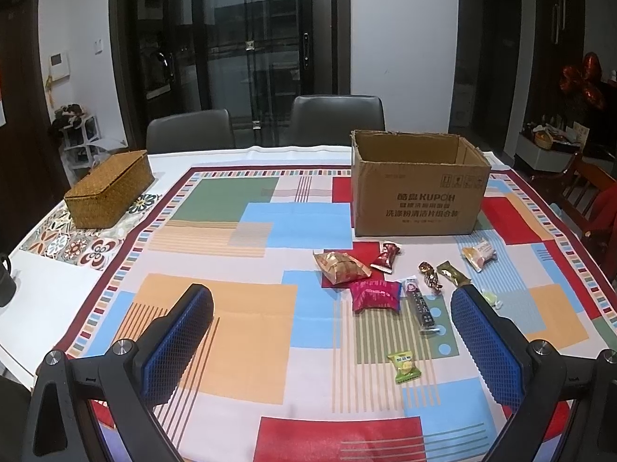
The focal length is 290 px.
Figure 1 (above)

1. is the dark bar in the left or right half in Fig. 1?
Right.
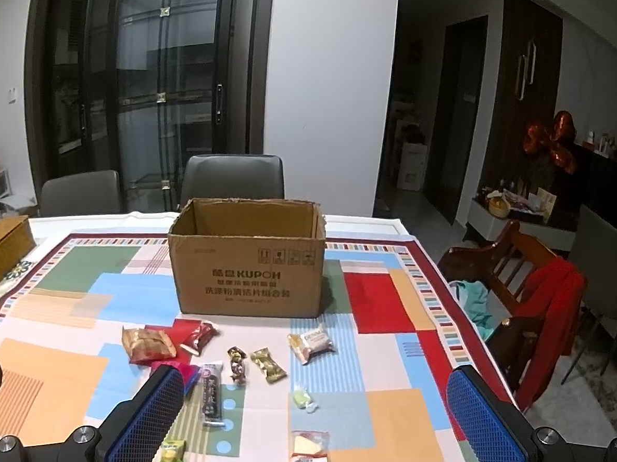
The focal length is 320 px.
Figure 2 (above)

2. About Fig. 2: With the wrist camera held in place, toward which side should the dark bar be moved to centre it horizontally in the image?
Right.
